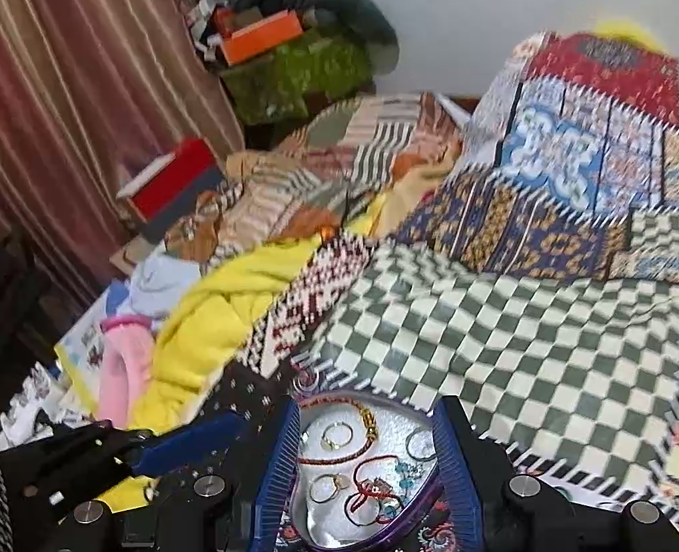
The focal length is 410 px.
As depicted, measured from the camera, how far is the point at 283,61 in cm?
127.9

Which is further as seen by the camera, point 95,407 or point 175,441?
point 95,407

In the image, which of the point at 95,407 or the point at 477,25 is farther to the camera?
the point at 477,25

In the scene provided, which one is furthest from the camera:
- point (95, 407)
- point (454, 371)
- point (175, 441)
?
point (95, 407)

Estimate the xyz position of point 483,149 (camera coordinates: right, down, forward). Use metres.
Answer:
(0.174, -0.157, 0.467)

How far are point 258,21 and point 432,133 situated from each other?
0.82 meters

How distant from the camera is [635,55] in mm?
441

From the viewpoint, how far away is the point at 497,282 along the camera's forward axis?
283 millimetres

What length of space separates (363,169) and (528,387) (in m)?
0.72

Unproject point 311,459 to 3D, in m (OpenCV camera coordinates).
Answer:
(-0.017, 0.105, 0.221)

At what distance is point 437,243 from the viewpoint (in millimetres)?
411

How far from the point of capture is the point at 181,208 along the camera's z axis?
1060 millimetres

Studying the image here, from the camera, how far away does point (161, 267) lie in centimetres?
72.9

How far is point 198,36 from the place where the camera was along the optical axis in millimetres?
1449

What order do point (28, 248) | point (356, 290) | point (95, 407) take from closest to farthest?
point (356, 290) → point (95, 407) → point (28, 248)

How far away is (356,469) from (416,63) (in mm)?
1616

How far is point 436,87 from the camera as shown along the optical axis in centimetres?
151.2

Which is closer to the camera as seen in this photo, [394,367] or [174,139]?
[394,367]

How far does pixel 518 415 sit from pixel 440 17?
4.875 ft

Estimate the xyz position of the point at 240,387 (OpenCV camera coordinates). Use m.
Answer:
(-0.079, 0.086, 0.309)

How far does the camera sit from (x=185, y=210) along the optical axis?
1.07 meters

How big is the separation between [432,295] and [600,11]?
1250 mm

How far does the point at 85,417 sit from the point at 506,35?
1.59m
